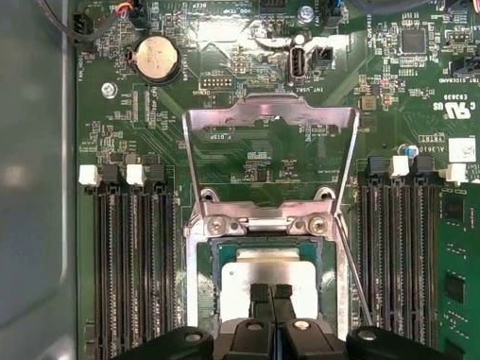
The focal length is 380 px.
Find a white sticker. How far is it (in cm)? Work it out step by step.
Pixel: (461, 147)
Endpoints: (449, 150), (475, 150)
Apparent size = 475 − 449 = 26 px
Actual size ≈ 1.3 cm
Distance = focal length × actual size / apparent size = 380 × 1.3 / 26 = 19.0 cm
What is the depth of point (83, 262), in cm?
17.6
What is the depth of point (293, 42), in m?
0.170
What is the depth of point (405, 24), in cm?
18.0
